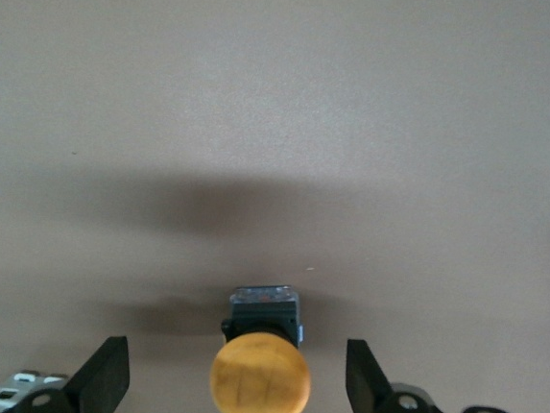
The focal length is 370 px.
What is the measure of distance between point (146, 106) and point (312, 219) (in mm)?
111

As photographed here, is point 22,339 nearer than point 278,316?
No

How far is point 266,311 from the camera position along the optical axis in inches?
7.12

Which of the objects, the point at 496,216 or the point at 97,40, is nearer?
the point at 97,40

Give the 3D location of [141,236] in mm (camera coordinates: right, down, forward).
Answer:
(-75, 17, 207)

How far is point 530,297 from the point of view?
0.225 metres

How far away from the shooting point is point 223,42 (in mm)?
200

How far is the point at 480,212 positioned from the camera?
21.8 centimetres

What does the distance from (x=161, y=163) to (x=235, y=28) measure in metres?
0.083

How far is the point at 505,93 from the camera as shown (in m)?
0.212

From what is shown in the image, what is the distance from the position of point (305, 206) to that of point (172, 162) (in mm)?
78

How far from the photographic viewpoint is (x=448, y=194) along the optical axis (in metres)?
0.216

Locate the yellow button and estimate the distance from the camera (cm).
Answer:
(258,380), 13.7 cm

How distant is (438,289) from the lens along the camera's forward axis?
0.221 meters

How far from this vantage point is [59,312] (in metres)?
0.208

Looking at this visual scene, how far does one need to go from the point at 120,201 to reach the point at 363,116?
0.143 meters

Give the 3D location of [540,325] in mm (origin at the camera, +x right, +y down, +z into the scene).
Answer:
(162, 72, 227)
